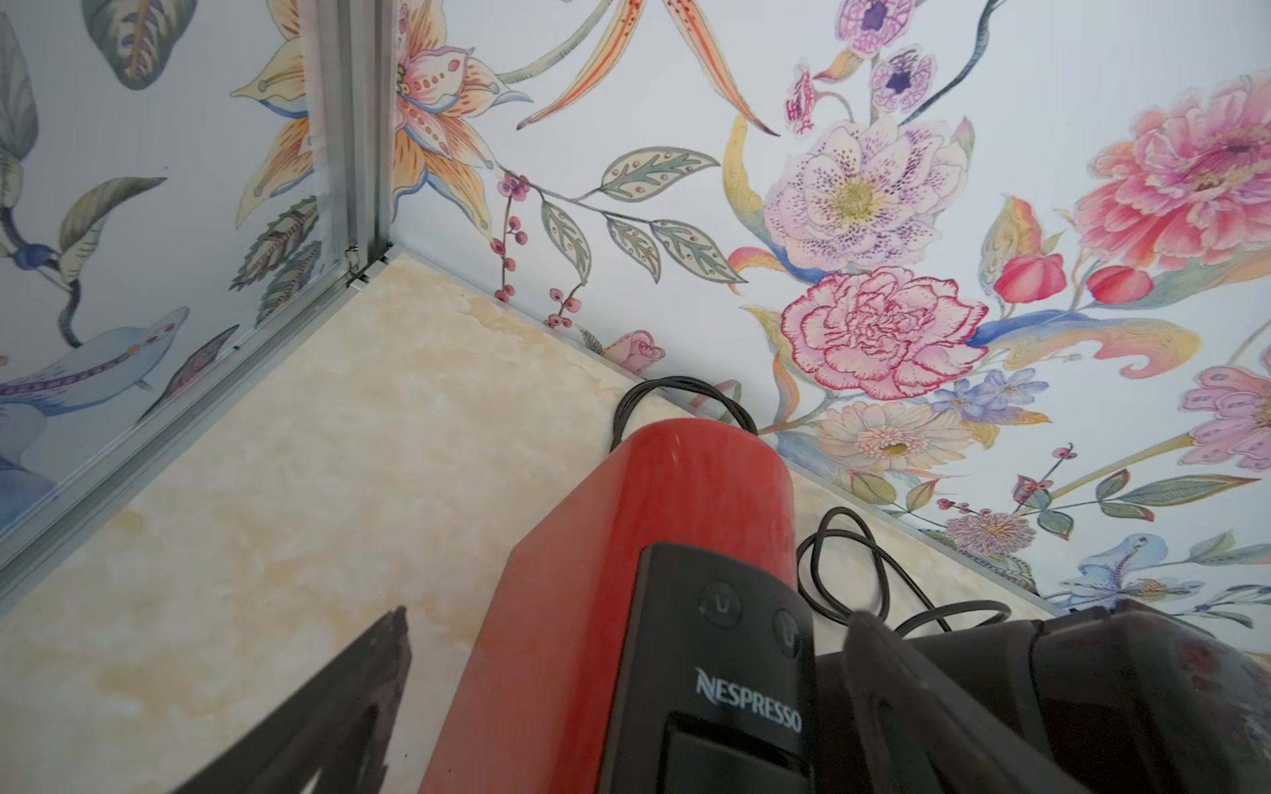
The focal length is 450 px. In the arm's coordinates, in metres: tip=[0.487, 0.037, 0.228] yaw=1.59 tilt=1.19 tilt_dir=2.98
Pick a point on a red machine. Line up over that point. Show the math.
Red machine: at (690, 484)
Where the gripper would land: (555, 677)
Error right in the image ≈ 0.034 m
Error up in the image ≈ 0.052 m
Image right, in the arm's axes = (cos(yaw), sin(yaw)) = (cos(1.59), sin(1.59)) = (-0.019, 1.000)
Image up, in the arm's axes = (-sin(yaw), cos(yaw)) = (-1.000, -0.019)
Move = error right × image right + error up × image up = 0.034 × (-0.019, 1.000) + 0.052 × (-1.000, -0.019) = (-0.053, 0.033) m
Target = tip + move = (0.487, 0.037) + (-0.053, 0.033) = (0.434, 0.070) m
Distance to move = √((-0.053)² + 0.033²) = 0.062 m
Lined up before moving (within 0.02 m)? 0.062 ≥ 0.02, so no
